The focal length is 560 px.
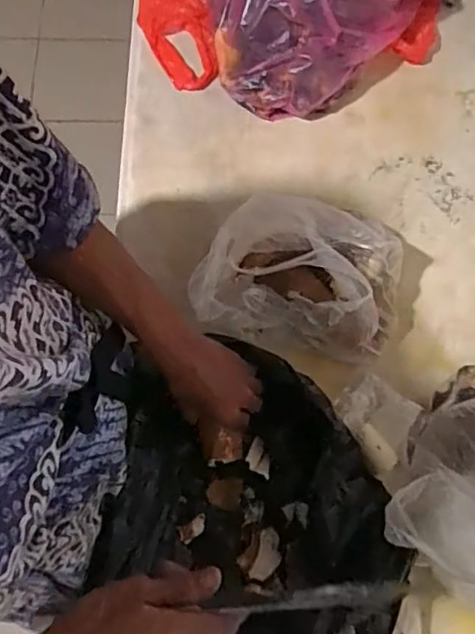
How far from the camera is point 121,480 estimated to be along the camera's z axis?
0.56m

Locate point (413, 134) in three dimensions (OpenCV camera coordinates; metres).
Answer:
(0.253, -0.263, 0.793)

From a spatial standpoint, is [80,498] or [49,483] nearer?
[49,483]

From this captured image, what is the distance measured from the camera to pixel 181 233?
0.73 m

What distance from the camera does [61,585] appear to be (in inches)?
21.48

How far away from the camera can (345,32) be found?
0.73 metres

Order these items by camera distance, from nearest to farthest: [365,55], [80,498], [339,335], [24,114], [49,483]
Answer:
1. [24,114]
2. [49,483]
3. [80,498]
4. [339,335]
5. [365,55]

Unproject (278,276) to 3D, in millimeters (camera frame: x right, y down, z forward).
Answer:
(51, -51, 695)

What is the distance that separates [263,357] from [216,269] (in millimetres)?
119

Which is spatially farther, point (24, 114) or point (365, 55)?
point (365, 55)

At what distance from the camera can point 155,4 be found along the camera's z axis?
78.7cm

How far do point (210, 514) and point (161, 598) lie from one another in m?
0.20

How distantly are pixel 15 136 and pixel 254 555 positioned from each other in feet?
1.60

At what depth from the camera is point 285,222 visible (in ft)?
2.08

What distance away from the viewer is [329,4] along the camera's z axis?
0.70 meters

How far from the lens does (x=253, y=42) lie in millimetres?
735

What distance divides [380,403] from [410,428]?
45 mm

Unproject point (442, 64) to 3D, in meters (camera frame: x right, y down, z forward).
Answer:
(0.311, -0.384, 0.828)

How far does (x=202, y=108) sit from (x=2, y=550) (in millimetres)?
628

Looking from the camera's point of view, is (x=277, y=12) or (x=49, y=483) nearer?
(x=49, y=483)

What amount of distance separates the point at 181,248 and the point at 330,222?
0.20m

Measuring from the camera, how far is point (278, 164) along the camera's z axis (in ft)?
2.56

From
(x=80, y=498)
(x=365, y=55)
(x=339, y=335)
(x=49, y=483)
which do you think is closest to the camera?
(x=49, y=483)
